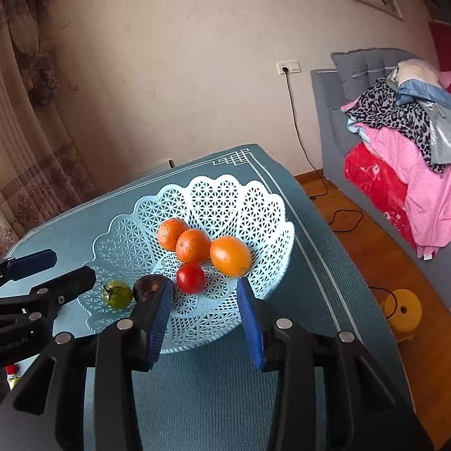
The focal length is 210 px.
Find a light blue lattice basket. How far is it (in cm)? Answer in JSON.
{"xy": [220, 207], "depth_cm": 26.0}
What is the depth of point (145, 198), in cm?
27.3
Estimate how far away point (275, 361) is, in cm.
6.3
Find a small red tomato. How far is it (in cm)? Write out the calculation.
Position in the image: (189, 276)
Edges: (191, 263), (191, 294)
Apparent span = 294 - 263 = 31 px
Physical span ~ 2.9 cm
Distance from the camera = focal length * physical span / apparent span = 210 * 2.9 / 31 = 19.6 cm
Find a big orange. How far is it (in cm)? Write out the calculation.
Position in the image: (230, 254)
Edges: (210, 256), (251, 256)
Apparent span = 251 - 210 = 41 px
Physical span ~ 3.9 cm
Distance from the camera = focal length * physical span / apparent span = 210 * 3.9 / 41 = 20.0 cm
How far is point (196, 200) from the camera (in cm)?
27.4
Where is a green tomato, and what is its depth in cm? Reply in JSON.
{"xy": [116, 293], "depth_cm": 17.4}
